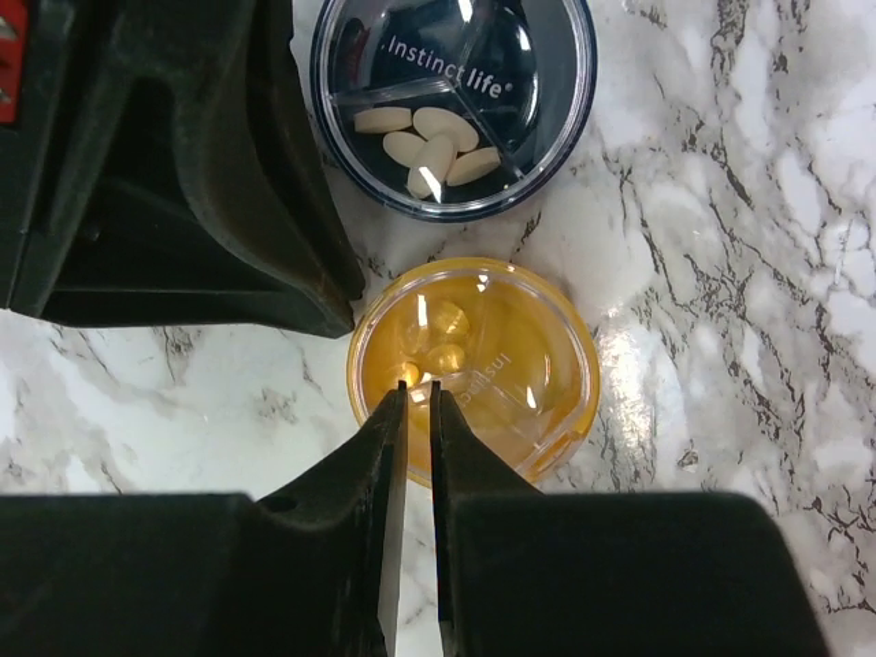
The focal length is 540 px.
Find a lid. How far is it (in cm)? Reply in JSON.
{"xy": [487, 78], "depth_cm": 13.9}
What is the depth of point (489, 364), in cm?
16.6
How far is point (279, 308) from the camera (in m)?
0.144
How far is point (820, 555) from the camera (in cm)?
17.5
